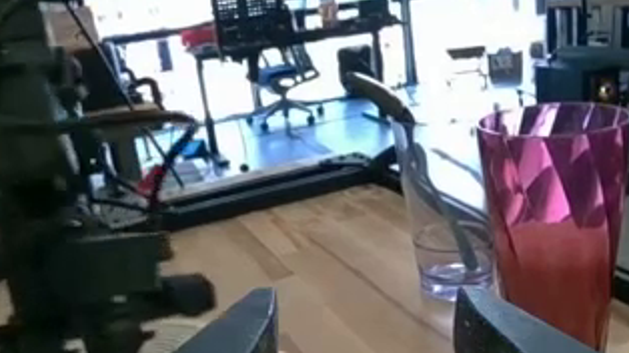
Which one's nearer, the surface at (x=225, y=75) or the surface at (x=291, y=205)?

the surface at (x=291, y=205)

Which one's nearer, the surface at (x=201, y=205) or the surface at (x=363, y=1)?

the surface at (x=201, y=205)

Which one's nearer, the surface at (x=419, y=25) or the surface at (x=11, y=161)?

the surface at (x=11, y=161)

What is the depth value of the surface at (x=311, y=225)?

28.5 inches

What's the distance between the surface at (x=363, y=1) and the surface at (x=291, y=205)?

165.6 inches

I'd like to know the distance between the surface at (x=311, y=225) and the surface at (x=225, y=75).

155.4 inches

